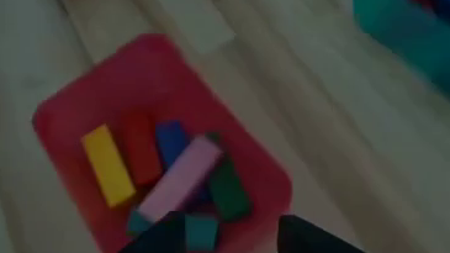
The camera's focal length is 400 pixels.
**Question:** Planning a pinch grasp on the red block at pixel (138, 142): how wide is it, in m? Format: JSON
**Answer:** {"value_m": 0.029}

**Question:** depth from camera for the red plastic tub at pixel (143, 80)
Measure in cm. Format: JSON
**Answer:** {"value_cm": 35.0}

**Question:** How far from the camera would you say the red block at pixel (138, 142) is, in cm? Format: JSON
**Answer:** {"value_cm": 34.4}

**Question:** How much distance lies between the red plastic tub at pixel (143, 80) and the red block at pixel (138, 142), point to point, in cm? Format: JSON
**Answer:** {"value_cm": 5.5}

